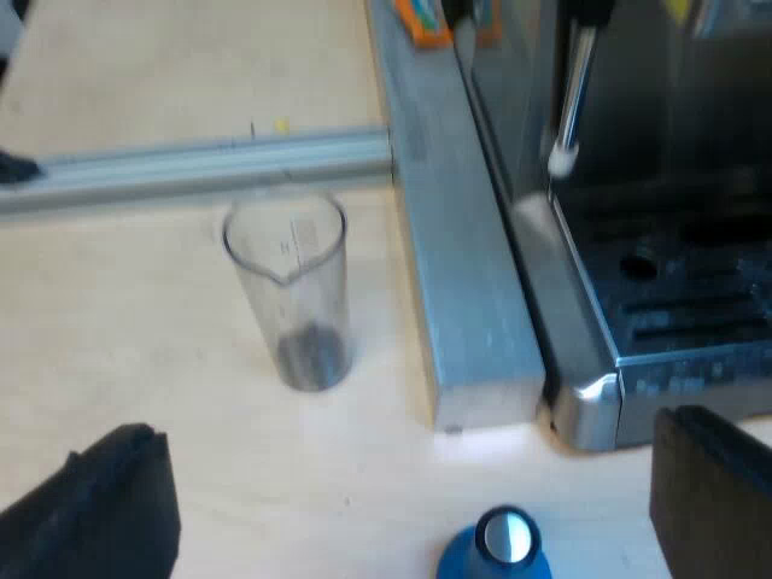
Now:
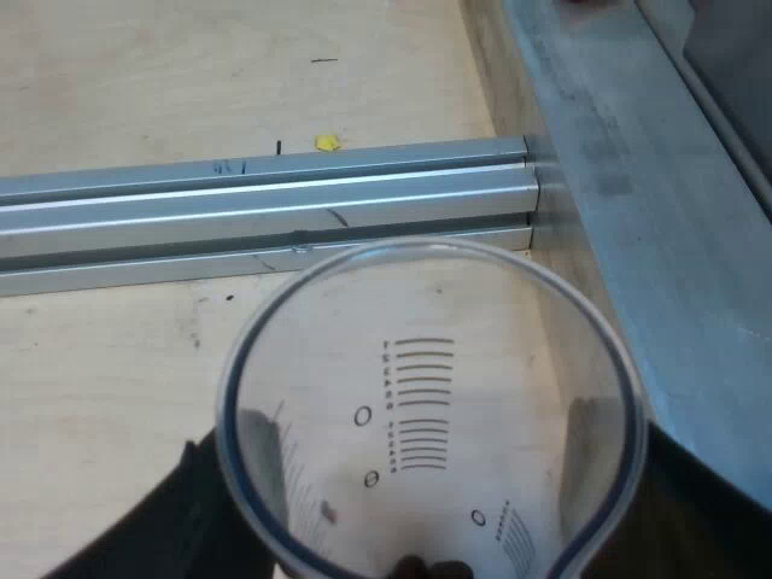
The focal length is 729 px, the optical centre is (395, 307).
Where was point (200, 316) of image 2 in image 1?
[213, 226]
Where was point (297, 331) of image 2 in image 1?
[259, 217]
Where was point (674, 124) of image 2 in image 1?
[456, 122]
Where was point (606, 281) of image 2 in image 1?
[406, 202]
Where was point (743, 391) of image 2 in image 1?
[453, 248]
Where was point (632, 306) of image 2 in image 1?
[415, 213]
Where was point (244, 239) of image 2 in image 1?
[234, 184]
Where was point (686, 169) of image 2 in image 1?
[456, 146]
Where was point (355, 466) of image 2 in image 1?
[284, 271]
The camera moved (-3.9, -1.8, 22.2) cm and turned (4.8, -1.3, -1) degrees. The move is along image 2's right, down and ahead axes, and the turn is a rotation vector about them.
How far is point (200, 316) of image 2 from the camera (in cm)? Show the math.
In image 1: (213, 226)
Lens distortion: small
Corrected for the turn = (213, 226) rotated by (-4.8, 1.3, 1) degrees = (232, 285)
Disparity in x = 232 - 200 = 32 px
Pixels from centre = 232 - 395 = -163 px
Depth = (focal length × move right - pixels from centre × move ahead) / disparity = (729 × (-3.9) - (-163) × 22.2) / 32 = (-2843.1 - (-3618.6)) / 32 = 775.5 / 32 = 24.2 cm
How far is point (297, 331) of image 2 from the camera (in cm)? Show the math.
In image 1: (259, 217)
Lens distortion: small
Corrected for the turn = (259, 217) rotated by (-4.8, 1.3, 1) degrees = (278, 277)
Disparity in y = 277 - 331 = -54 px
Pixels from centre = 277 - 307 = -30 px
Depth = (focal length × move down - pixels from centre × move ahead) / disparity = (729 × (-1.8) - (-30) × 22.2) / (-54) = (-1312.2 - (-666)) / (-54) = -646.2 / (-54) = 12.0 cm
